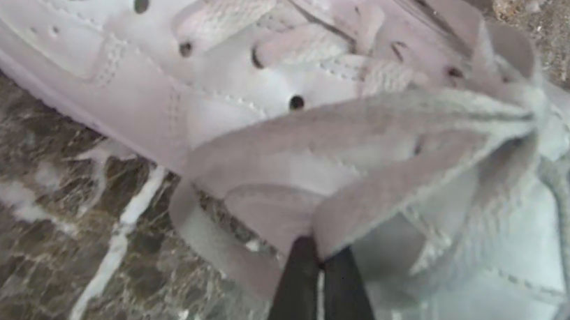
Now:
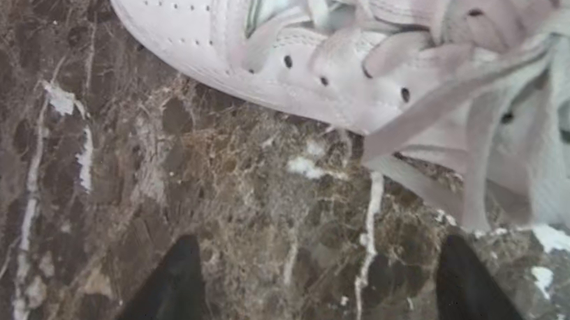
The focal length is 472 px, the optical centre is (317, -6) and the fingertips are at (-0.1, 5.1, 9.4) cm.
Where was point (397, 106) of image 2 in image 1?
[278, 114]
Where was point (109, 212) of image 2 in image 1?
out of view
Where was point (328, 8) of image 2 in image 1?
out of view
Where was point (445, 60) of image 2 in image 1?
[376, 74]
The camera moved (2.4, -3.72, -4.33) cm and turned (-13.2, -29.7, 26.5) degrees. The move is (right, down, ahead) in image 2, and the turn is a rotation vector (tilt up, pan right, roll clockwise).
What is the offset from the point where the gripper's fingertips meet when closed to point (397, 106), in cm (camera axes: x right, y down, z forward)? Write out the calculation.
Same point in image 1: (278, 114)
Lens distortion: small
Without the rotation = (278, 114) rotated by (13.2, 29.7, -26.5) degrees = (565, -44)
Shift in x = 565 − 397 = 168 px
Pixels from centre = 565 − 317 = 248 px
Depth = (focal length × move right − pixels from centre × move ahead) / shift = (472 × 2.4 − 248 × (-4.33)) / 168 = (1132.8 − (-1073.84)) / 168 = 2206.64 / 168 = 13.1 cm
Right of the camera ≈ 2.2 cm
Down from the camera ≈ 2.9 cm
Offset = (right, down, depth) − fingertips = (2.2, 2.9, 13.1) − (-0.1, 5.1, 9.4) = (2.3, -2.2, 3.7) cm
Between the fingers? no
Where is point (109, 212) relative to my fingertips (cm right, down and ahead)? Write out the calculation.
Same point in image 1: out of view, so can't triangulate
Estimated depth ≈ 23.2 cm
Right of the camera ≈ -10.2 cm
Down from the camera ≈ 10.0 cm
Offset = (right, down, depth) − fingertips = (-10.2, 10.0, 23.2) − (-0.1, 5.1, 9.4) = (-10.1, 4.9, 13.8) cm
Between the fingers? no
